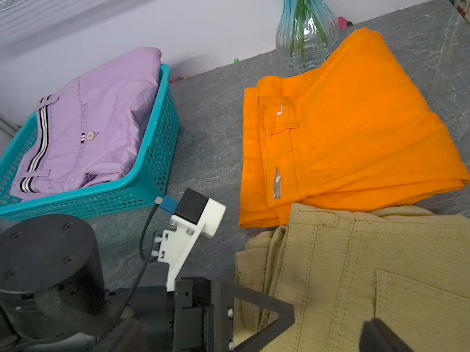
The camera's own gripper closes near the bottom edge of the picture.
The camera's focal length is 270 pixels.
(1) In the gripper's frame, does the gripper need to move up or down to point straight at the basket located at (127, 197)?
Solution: The gripper should go down.
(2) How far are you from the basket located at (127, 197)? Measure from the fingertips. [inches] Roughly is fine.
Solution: 14 inches, roughly.
